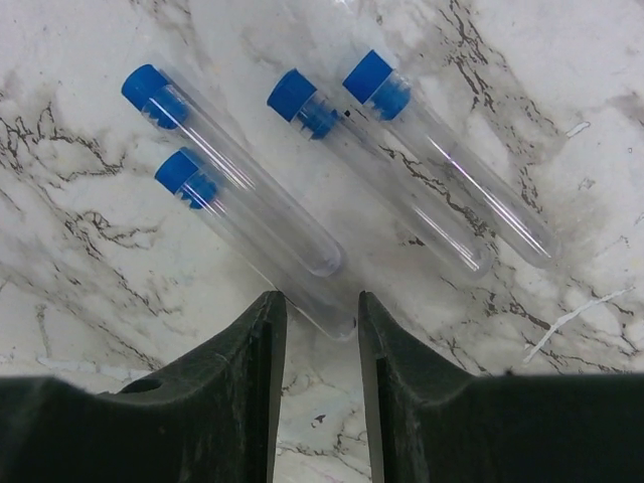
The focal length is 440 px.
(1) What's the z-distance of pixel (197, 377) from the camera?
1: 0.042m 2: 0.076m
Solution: 2
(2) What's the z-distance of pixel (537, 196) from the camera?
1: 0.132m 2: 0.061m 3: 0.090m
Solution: 1
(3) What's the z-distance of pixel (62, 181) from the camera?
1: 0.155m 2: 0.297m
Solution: 1
